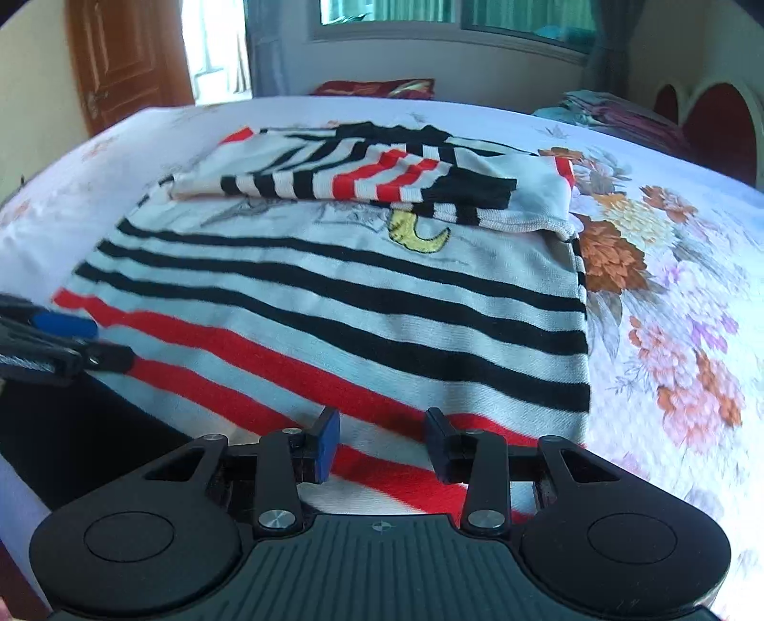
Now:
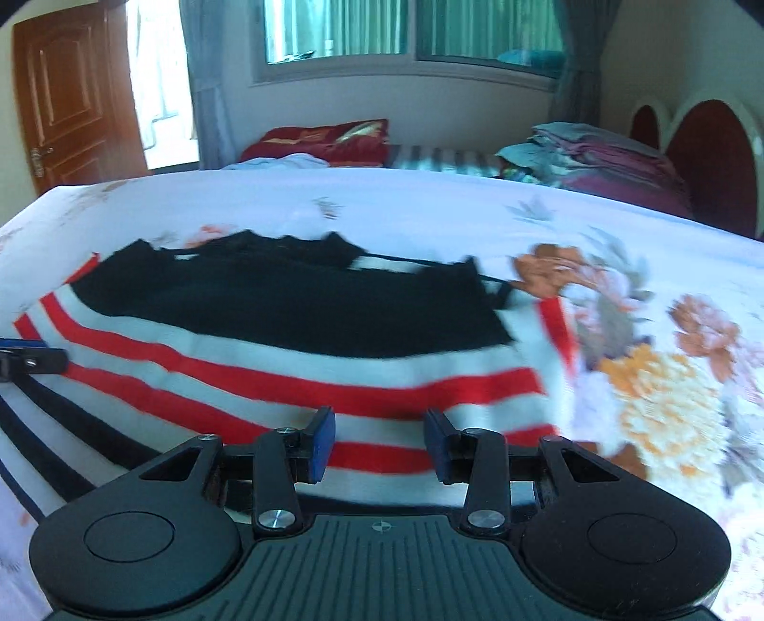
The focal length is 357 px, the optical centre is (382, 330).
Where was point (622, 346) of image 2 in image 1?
[604, 191]
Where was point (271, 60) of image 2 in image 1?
[325, 20]
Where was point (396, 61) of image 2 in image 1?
[442, 29]
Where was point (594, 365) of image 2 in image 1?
[585, 193]
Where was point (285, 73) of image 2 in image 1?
[338, 33]
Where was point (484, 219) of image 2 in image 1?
[521, 132]
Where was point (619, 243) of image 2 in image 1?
[611, 155]
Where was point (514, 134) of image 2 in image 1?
[547, 99]
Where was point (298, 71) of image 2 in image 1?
[351, 32]
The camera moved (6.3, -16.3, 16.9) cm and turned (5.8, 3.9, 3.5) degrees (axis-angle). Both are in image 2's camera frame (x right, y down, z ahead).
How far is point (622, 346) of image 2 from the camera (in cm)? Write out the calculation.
In image 1: (604, 191)
Lens distortion: too large to triangulate
Depth ≈ 22.0 cm
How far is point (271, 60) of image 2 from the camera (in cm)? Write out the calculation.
In image 1: (325, 20)
Lens distortion: too large to triangulate
Depth ≈ 150.0 cm
